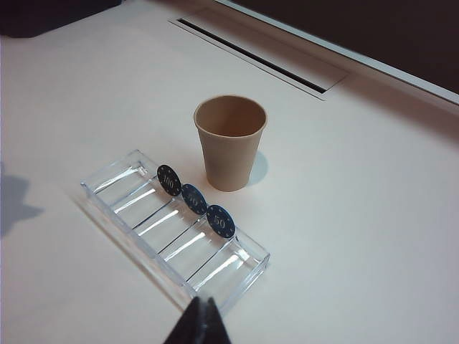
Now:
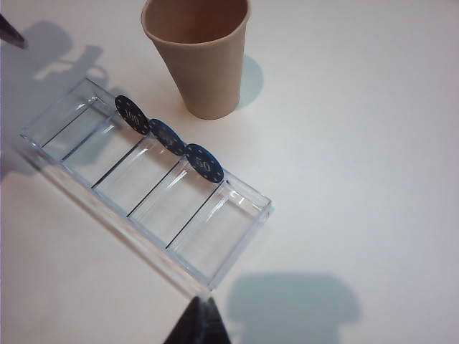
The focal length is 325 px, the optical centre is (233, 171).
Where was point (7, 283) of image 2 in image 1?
[48, 299]
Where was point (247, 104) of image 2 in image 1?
[254, 184]
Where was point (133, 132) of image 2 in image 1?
[165, 193]
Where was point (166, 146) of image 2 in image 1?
[191, 206]
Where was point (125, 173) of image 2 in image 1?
[155, 224]
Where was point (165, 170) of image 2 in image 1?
[187, 224]
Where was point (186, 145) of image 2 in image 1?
[208, 206]
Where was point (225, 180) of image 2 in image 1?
[234, 237]
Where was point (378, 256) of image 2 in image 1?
[349, 309]
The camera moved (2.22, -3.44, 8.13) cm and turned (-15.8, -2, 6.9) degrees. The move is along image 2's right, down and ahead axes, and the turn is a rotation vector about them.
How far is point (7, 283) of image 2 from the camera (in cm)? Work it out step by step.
Match in image 1: (48, 299)
Lens distortion: small
Corrected for the turn = (48, 299) rotated by (15.8, 2, -6.9) degrees = (85, 221)
Shift in x = 85 - 7 = 78 px
Pixels from centre = 85 - 233 = -148 px
Depth = (focal length * move right - pixels from centre * move ahead) / shift = (325 * 2.22 - (-148) * 8.13) / 78 = (721.5 - (-1203.24)) / 78 = 1924.74 / 78 = 24.7 cm
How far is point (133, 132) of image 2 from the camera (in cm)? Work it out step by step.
Match in image 1: (165, 193)
Lens distortion: small
Corrected for the turn = (165, 193) rotated by (15.8, 2, -6.9) degrees = (173, 110)
Shift in x = 173 - 133 = 40 px
Pixels from centre = 173 - 233 = -60 px
Depth = (focal length * move right - pixels from centre * move ahead) / shift = (325 * 2.22 - (-60) * 8.13) / 40 = (721.5 - (-487.8)) / 40 = 1209.3 / 40 = 30.2 cm
